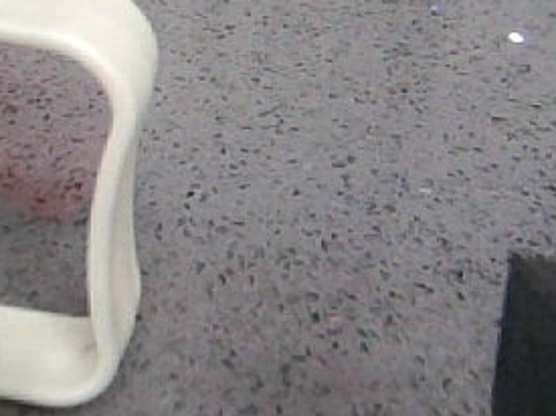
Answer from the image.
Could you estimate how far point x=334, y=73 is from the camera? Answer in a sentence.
The distance between the lens and point x=334, y=73 is 0.287m.
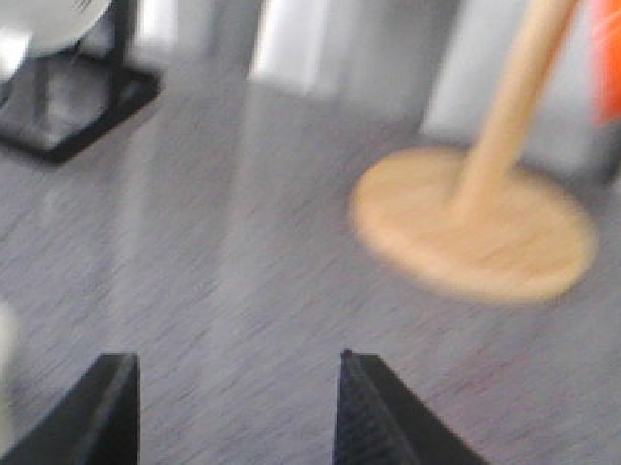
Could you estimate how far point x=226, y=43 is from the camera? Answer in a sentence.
The distance between the lens and point x=226, y=43 is 0.604m.
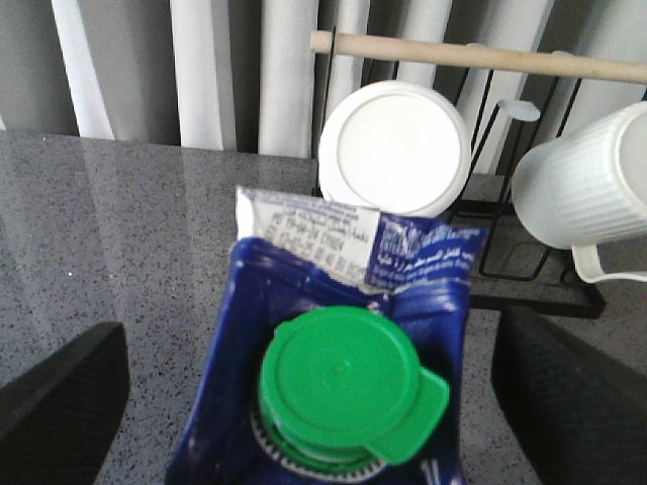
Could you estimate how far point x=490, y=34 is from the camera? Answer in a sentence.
The distance between the lens and point x=490, y=34 is 0.454m.
